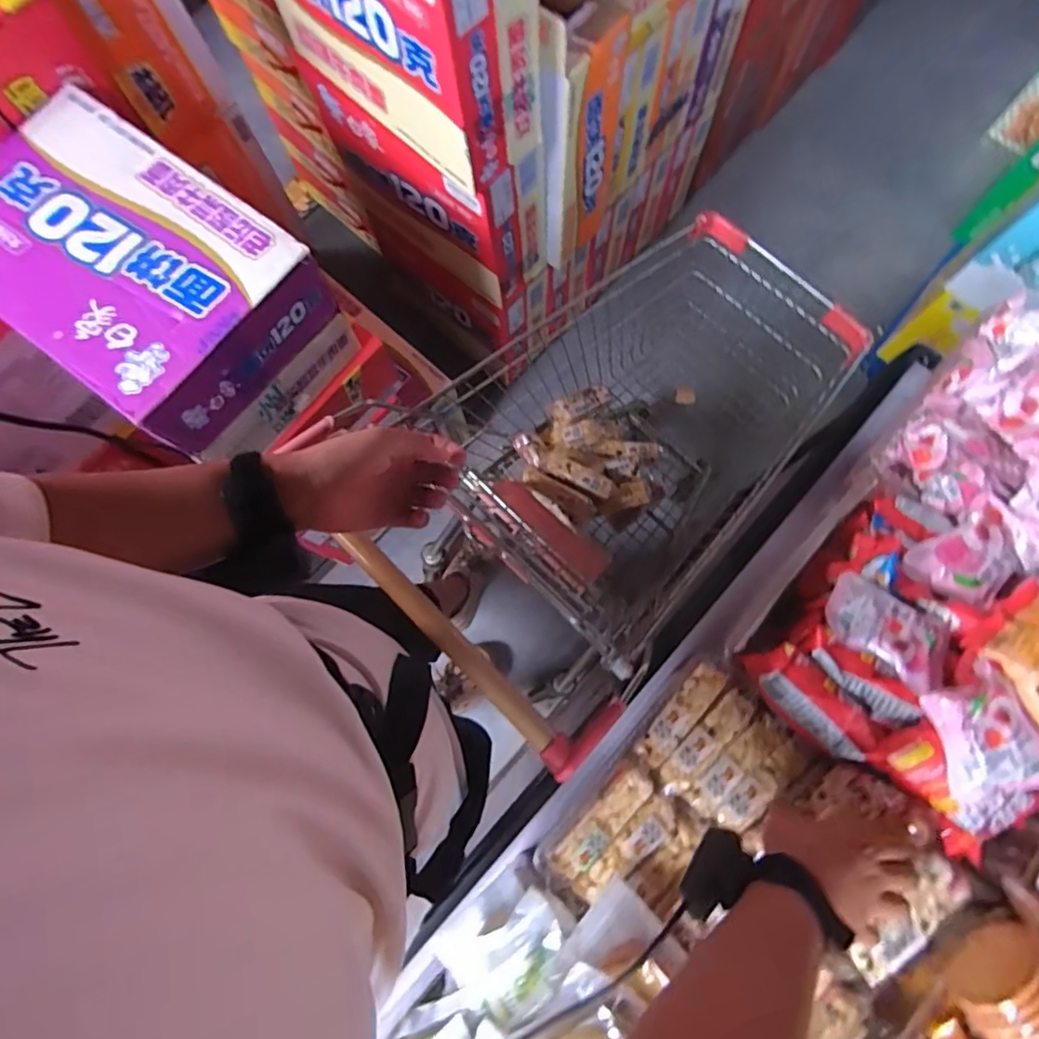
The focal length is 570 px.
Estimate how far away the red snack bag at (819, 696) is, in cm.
57.5
